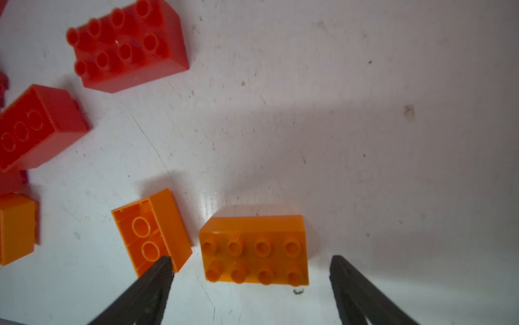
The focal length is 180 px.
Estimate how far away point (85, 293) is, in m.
0.167
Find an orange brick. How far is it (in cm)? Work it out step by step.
Position in the image: (253, 248)
Opposite edges: (201, 253), (306, 250)
Span in pixels = √((306 - 201)² + (253 - 250)²) = 105 px
Actual span ≈ 6.1 cm
Depth = focal length · actual span / span in pixels = 180 · 6.1 / 105 = 10.5 cm
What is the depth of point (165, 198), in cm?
12.2
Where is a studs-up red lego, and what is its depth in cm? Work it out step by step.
Position in the image: (128, 46)
Opposite edges: (75, 61), (181, 29)
Span in pixels = √((181 - 75)² + (61 - 29)²) = 111 px
Actual span ≈ 6.3 cm
Depth = focal length · actual span / span in pixels = 180 · 6.3 / 111 = 10.2 cm
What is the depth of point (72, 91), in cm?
13.6
